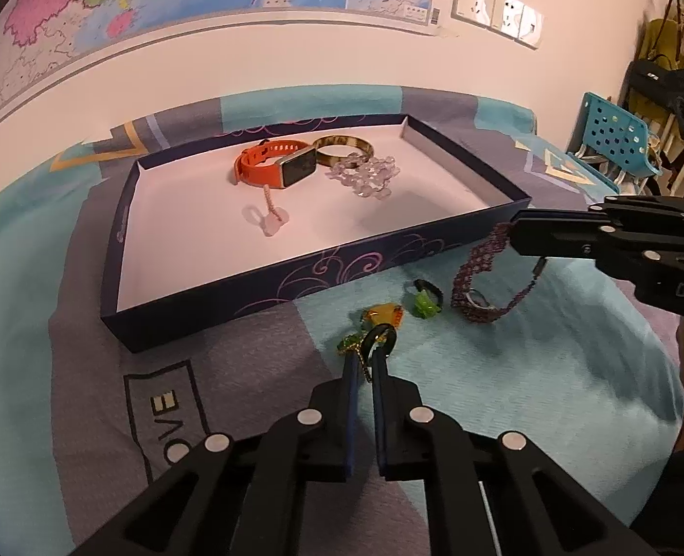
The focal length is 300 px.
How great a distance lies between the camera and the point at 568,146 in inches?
26.07

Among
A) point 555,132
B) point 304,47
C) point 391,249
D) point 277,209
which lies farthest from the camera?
point 555,132

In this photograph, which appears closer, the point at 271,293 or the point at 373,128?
the point at 271,293

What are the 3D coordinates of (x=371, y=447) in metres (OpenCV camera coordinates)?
(0.012, 0.072, 0.112)

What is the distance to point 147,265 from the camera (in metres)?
0.17

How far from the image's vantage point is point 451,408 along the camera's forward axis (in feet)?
0.41

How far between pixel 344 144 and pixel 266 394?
26.0 cm

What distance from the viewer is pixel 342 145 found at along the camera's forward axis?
11.62 inches

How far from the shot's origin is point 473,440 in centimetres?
6.8

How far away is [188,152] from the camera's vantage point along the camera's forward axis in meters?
0.24

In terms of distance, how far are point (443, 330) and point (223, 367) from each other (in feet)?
0.38

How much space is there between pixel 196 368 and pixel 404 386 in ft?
0.33

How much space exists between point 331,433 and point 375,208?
17.7 centimetres

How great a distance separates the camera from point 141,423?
105 millimetres

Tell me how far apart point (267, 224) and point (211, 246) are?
0.04 m

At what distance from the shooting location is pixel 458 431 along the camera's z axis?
0.216 ft

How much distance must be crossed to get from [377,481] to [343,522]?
2.3cm

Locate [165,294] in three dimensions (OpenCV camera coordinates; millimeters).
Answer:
(-104, 9, 153)

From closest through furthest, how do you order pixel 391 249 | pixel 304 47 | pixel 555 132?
pixel 391 249, pixel 304 47, pixel 555 132

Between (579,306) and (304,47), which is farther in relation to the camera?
(304,47)

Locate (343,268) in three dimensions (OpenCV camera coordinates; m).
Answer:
(0.001, -0.005, 0.159)

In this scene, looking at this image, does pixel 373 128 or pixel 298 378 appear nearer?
pixel 298 378

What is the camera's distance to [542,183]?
0.29 meters
